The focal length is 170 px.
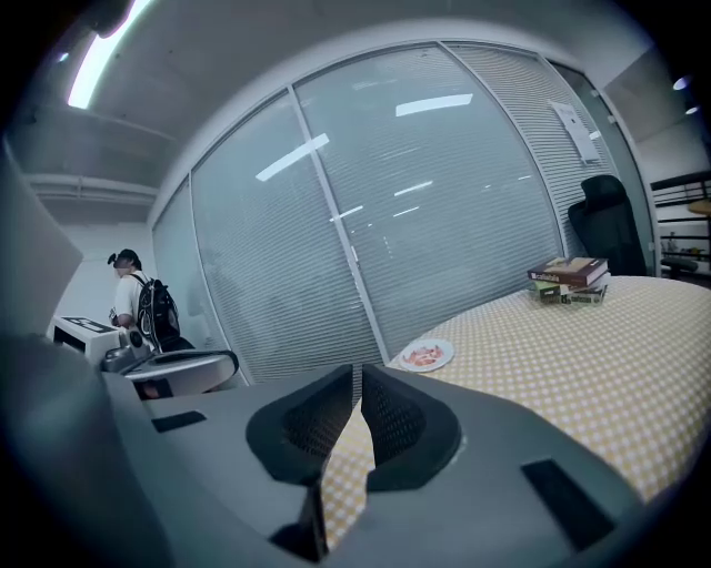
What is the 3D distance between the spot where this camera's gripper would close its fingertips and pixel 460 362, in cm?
38.0

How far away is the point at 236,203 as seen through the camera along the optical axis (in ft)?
2.822

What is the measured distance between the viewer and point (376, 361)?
817 mm

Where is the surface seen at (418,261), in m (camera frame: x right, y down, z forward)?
(0.272, -0.094, 0.710)

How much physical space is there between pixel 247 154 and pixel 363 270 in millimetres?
1058

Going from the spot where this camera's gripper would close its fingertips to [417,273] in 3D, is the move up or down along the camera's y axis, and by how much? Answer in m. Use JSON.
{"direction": "up", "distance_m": 0.094}

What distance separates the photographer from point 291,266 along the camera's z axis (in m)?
0.836

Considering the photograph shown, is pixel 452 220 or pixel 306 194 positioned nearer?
pixel 452 220

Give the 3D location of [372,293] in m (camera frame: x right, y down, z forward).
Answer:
(0.076, 0.050, 0.773)

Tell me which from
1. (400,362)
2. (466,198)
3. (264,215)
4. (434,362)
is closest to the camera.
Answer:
(434,362)

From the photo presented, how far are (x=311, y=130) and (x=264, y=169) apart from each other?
343 millimetres

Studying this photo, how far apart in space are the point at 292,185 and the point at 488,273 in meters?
1.046

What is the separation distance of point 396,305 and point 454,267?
0.315 meters

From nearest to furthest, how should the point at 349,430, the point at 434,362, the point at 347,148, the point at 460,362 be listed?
the point at 349,430 → the point at 460,362 → the point at 434,362 → the point at 347,148

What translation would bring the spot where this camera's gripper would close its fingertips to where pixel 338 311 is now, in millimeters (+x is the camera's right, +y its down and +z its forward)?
(-82, 88, 712)

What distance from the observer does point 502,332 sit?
1.203 feet

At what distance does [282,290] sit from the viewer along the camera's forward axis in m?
0.866

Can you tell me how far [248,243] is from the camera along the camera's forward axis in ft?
2.870

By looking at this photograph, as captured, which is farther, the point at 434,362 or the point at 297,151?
the point at 297,151

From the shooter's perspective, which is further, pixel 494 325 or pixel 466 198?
pixel 466 198

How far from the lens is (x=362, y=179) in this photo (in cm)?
70.6

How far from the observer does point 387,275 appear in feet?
2.455

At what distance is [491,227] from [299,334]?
1.100 m

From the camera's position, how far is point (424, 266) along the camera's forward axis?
0.707 metres

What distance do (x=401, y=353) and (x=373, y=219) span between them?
56.1 cm

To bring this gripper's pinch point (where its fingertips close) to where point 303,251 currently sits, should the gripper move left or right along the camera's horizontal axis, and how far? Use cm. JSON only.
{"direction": "left", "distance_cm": 25.5}

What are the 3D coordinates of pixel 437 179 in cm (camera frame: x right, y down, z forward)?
(36.0, -46.3, 63.8)
